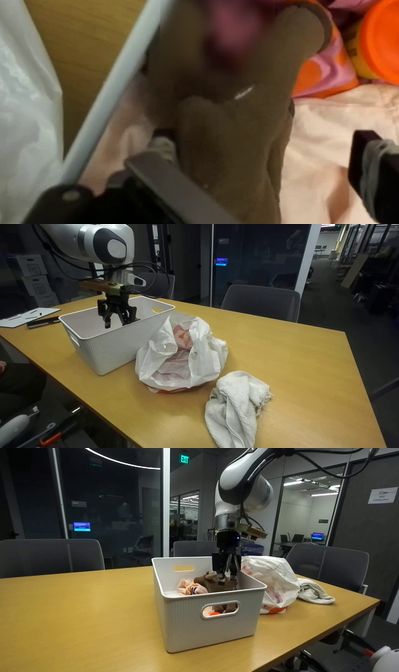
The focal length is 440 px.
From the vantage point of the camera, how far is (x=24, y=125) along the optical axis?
216 mm

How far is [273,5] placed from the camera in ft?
0.74

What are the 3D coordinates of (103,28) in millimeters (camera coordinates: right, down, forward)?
(-58, -51, 265)

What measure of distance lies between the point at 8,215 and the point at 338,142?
183mm

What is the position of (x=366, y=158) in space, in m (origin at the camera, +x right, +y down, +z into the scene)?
(0.059, 0.016, 0.160)

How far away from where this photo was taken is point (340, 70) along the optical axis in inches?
10.02

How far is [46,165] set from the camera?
221 mm

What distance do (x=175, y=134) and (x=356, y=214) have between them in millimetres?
158

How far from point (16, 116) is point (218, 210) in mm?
151

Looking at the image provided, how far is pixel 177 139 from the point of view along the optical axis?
0.495 feet

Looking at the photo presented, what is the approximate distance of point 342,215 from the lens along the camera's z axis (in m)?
0.27

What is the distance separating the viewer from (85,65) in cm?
26.7

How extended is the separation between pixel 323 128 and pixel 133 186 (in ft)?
0.55

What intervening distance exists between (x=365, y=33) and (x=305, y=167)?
0.275 feet

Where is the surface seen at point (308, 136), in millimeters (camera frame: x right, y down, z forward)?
(63, 14, 260)

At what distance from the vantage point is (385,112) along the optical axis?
26.0 cm

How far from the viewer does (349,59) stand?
0.853 feet
